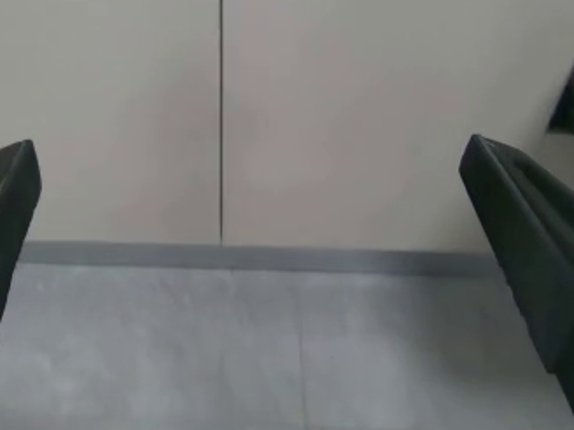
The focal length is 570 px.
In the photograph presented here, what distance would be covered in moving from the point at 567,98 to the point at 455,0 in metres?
0.21

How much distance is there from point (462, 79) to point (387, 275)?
0.41 m

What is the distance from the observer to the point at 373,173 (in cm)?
78.8

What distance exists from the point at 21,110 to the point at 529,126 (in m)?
0.63

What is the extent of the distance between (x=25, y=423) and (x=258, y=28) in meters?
0.61

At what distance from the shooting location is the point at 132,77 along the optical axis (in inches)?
25.93

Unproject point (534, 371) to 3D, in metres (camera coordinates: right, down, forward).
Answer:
(0.357, 0.227, 0.896)

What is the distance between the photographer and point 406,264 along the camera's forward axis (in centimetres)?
99.3

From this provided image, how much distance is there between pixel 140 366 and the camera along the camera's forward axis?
84.1 centimetres

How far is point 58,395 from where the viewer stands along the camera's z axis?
0.79 meters

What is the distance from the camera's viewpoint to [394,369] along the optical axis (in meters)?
0.88

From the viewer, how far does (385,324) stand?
3.055 ft

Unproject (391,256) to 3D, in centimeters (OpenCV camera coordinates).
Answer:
(16.7, 6.7, 97.8)

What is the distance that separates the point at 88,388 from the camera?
0.80 m

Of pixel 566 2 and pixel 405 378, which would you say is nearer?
pixel 566 2

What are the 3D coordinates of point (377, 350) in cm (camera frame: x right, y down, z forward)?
(13.2, 20.4, 89.7)

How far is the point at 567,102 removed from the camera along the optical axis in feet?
2.38

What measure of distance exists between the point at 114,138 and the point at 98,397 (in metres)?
0.37

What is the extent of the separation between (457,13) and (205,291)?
564 millimetres

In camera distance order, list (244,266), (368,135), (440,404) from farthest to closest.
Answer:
(244,266) → (440,404) → (368,135)

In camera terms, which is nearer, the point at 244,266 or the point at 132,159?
the point at 132,159

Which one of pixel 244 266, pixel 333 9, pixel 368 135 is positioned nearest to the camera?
pixel 333 9

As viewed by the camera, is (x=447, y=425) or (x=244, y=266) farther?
(x=244, y=266)
